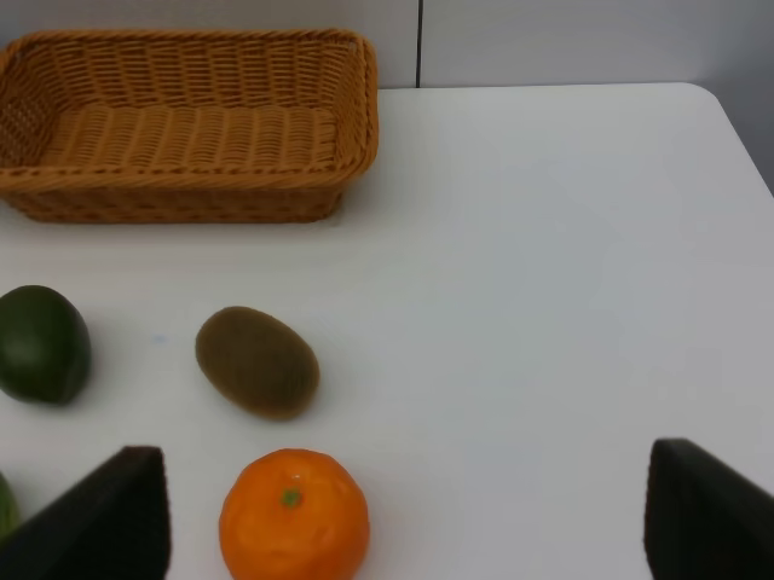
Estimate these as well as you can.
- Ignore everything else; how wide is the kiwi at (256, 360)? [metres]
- 0.055 metres
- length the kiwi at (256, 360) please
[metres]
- 0.081 metres
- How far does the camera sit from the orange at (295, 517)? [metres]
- 0.337 metres
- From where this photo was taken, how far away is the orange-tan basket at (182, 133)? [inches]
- 24.3 inches
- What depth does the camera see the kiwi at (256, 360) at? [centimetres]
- 41.5 centimetres
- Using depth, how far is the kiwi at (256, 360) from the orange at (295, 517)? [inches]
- 4.2 inches
